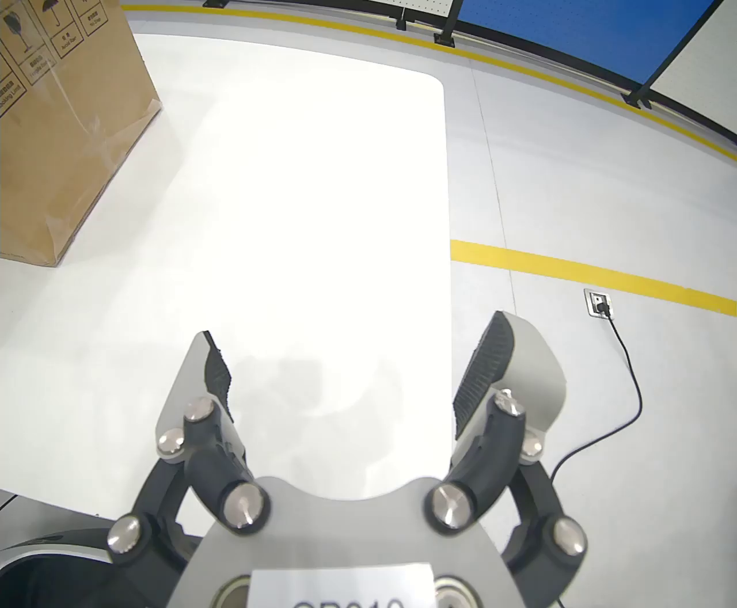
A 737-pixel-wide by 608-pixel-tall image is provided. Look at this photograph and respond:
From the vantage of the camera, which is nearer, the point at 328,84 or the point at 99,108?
the point at 99,108

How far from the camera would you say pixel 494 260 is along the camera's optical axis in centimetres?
109.7

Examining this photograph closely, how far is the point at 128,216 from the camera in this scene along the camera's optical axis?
10.31 inches

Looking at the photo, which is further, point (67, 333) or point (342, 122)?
point (342, 122)

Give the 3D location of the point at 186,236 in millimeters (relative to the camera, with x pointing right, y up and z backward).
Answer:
(-168, 63, -261)

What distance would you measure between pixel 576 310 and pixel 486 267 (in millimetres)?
401

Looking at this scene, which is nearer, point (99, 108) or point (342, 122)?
point (99, 108)

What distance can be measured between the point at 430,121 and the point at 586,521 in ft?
3.662

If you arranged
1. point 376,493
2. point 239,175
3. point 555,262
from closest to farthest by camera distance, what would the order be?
point 376,493 → point 239,175 → point 555,262

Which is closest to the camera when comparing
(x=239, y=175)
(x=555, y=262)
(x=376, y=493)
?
(x=376, y=493)

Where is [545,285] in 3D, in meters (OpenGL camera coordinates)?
(0.744, 0.067, -1.091)

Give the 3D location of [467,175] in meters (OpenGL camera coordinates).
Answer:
(0.494, 0.586, -1.253)

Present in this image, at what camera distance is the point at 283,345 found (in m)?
0.233

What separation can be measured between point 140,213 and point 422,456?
0.342m

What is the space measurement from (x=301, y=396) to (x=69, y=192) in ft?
0.928

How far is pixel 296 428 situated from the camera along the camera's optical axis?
21.1cm

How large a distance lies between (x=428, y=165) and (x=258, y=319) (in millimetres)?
270

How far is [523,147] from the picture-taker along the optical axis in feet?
4.600

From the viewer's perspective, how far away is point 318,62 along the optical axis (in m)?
0.389

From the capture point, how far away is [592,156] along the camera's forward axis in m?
1.476

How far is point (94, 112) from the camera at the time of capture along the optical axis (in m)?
0.237

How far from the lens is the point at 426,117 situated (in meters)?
0.372

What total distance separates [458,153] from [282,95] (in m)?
1.196
